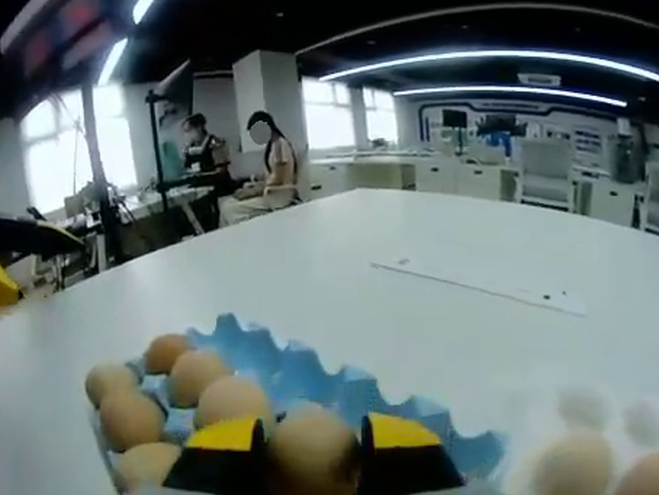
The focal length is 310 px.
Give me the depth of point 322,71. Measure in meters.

5.147 meters

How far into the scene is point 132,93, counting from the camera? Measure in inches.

131.6 inches

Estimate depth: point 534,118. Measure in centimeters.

507.5 centimeters

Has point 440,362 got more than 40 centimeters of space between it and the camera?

nope

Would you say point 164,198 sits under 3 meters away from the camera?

yep

